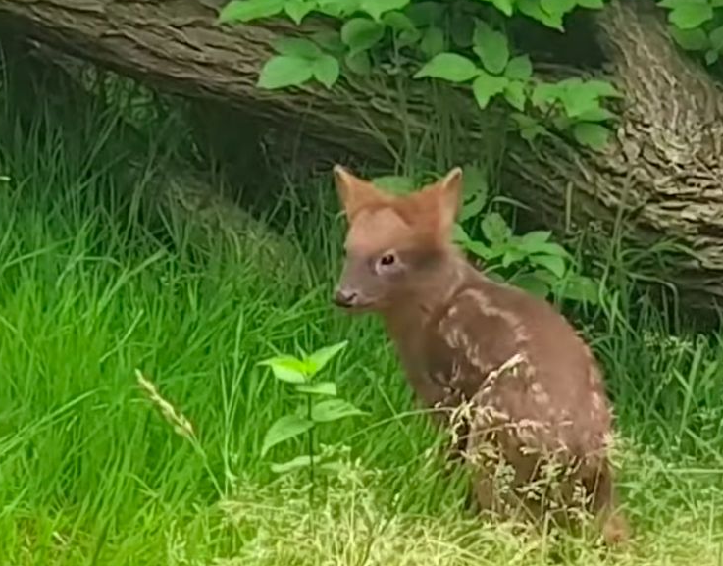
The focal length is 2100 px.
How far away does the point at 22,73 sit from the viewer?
630 centimetres

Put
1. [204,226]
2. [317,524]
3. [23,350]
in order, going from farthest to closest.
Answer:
1. [204,226]
2. [23,350]
3. [317,524]

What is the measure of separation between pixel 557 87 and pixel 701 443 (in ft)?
3.15

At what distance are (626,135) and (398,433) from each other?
1.07 m

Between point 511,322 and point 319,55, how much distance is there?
3.14 feet

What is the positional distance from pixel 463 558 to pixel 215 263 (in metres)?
1.66

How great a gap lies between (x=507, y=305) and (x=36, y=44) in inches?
83.5

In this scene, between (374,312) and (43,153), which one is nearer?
(374,312)

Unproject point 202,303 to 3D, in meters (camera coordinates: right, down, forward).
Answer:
(-0.41, 0.05, 5.48)

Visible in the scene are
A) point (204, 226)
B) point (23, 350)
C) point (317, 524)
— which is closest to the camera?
point (317, 524)

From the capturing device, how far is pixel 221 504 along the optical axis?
4.37 m

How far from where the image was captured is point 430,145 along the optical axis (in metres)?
5.58

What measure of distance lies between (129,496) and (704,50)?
204 centimetres

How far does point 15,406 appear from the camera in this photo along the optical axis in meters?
4.79

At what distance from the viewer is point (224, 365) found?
16.8 ft

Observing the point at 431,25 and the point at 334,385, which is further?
the point at 431,25

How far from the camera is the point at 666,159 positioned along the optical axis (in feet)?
17.5

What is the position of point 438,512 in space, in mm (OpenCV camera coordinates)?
(169, 500, 4575)

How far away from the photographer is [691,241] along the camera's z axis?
5337mm

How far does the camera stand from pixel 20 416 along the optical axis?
4732 millimetres

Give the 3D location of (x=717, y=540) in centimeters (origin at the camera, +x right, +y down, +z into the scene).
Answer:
(76, 55, 446)

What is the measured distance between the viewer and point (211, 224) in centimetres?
597
